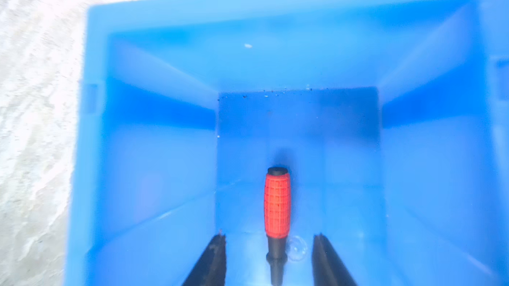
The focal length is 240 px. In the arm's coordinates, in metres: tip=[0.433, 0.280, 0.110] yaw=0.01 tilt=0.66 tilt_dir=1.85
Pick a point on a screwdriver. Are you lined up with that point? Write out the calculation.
Screwdriver: pixel (277, 204)
Spot straight below the gripper: (290, 207)
Error right in the image: about -0.008 m
Error up in the image: about 0.002 m
Image right, in the arm's axes = (cos(yaw), sin(yaw)) = (cos(0.01), sin(0.01)) = (1.000, 0.010)
Image up, in the arm's axes = (-sin(yaw), cos(yaw)) = (-0.010, 1.000)
Move = error right * image right + error up * image up = -0.008 * (1.000, 0.010) + 0.002 * (-0.010, 1.000) = (-0.008, 0.002) m
Goal = tip + move = (0.433, 0.280) + (-0.008, 0.002) = (0.425, 0.282) m
Length of the move = sqrt((-0.008)^2 + 0.002^2) = 0.008 m
Lined up (within 0.02 m)? 0.008 < 0.02, so yes
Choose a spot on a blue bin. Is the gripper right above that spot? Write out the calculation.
Blue bin: pixel (164, 134)
Spot straight below the gripper: (290, 207)
Error right in the image: about -0.063 m
Error up in the image: about 0.044 m
Image right, in the arm's axes = (cos(yaw), sin(yaw)) = (cos(0.01), sin(0.01)) = (1.000, 0.010)
Image up, in the arm's axes = (-sin(yaw), cos(yaw)) = (-0.010, 1.000)
Move = error right * image right + error up * image up = -0.063 * (1.000, 0.010) + 0.044 * (-0.010, 1.000) = (-0.063, 0.043) m
Goal = tip + move = (0.433, 0.280) + (-0.063, 0.043) = (0.370, 0.323) m
Length of the move = sqrt((-0.063)^2 + 0.043^2) = 0.076 m
Lined up (within 0.02 m)? 0.076 >= 0.02, so no
